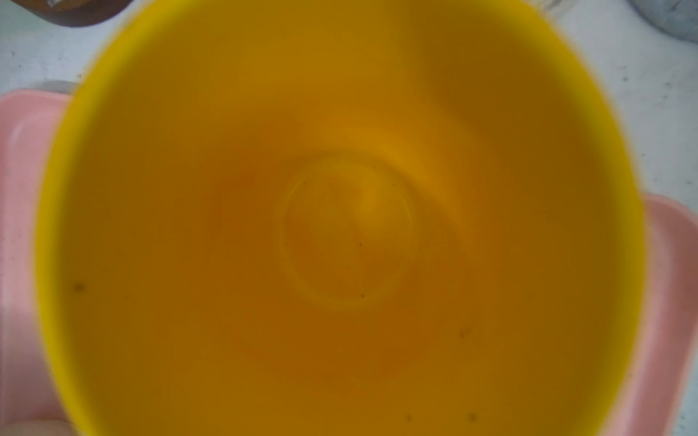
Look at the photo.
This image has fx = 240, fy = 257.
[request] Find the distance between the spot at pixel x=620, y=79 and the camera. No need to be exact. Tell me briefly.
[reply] 12 cm from the camera.
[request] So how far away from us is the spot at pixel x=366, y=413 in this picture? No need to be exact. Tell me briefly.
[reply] Roughly 7 cm from the viewpoint.
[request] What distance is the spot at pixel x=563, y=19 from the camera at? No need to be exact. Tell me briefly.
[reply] It's 12 cm away.
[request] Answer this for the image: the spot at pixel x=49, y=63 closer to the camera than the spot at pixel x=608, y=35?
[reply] no
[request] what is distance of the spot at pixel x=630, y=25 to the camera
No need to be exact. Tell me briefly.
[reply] The spot at pixel x=630, y=25 sits about 12 cm away.
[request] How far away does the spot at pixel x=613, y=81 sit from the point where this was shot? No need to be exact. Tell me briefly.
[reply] Maybe 12 cm.
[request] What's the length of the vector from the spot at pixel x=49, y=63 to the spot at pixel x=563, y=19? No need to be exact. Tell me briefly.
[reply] I get 28 cm.
